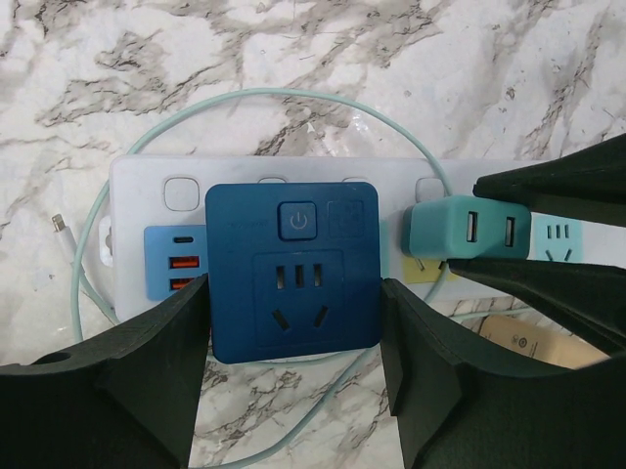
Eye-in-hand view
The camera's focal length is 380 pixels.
Operator: To keep the teal two-port plug seen at column 457, row 227 in the shot while discarding one half, right or left, which half goes?
Robot: left
Operator: If the image were rotated 180 degrees in its own plane, which side of the teal two-port plug seen at column 457, row 227 would the dark blue cube adapter seen at column 294, row 248 be on, left or right?
Robot: right
